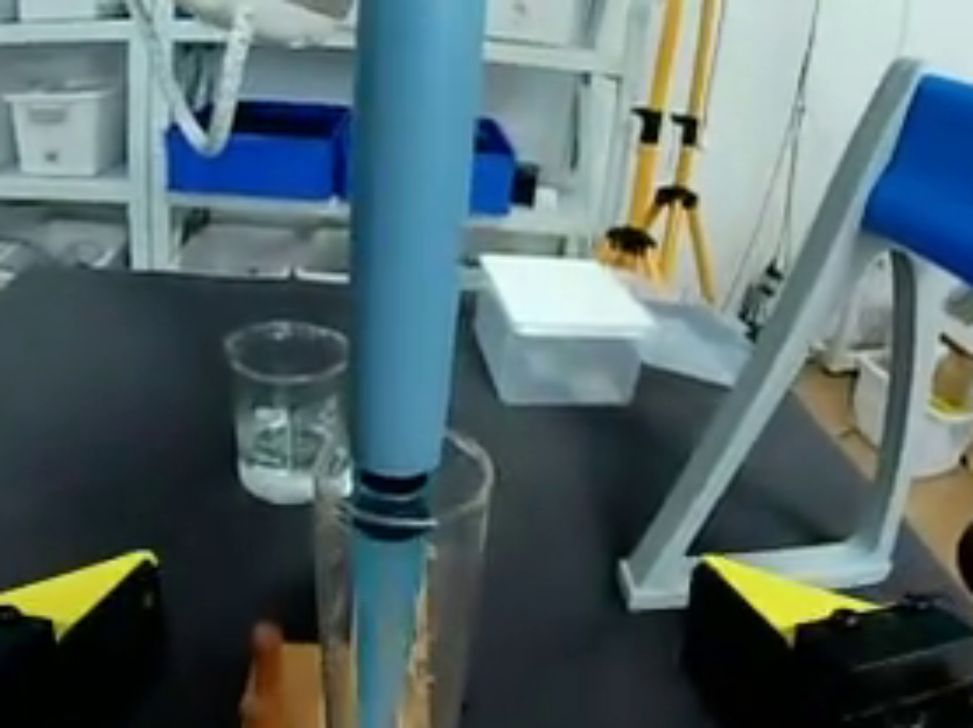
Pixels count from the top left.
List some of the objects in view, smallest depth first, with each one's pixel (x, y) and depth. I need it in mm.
1. white storage bin: [547, 330], 489 mm
2. blue storage bin: [274, 148], 1678 mm
3. white storage bin: [71, 127], 1715 mm
4. blue storage bin: [495, 166], 1721 mm

